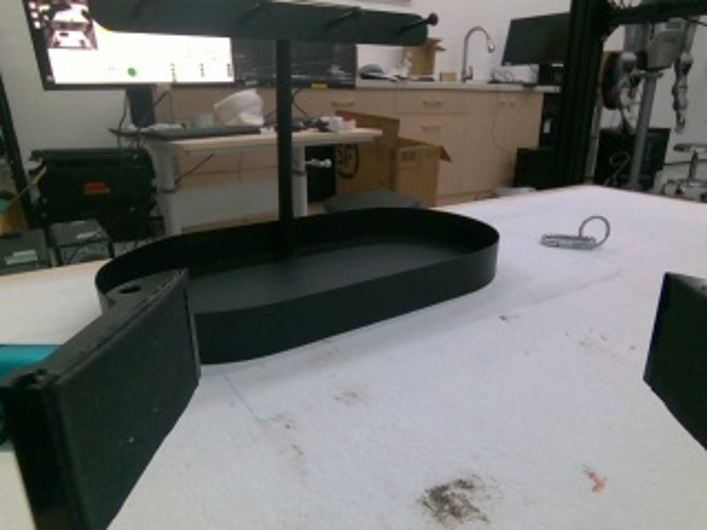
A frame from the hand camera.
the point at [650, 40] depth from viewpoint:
9.7 ft
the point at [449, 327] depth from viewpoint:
1.0 ft
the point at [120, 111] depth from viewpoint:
9.3 ft
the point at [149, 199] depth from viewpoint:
8.7 ft
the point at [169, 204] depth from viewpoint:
5.7 ft
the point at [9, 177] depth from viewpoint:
8.6 ft
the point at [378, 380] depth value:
0.8 ft
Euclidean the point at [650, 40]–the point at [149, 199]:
10.5 ft
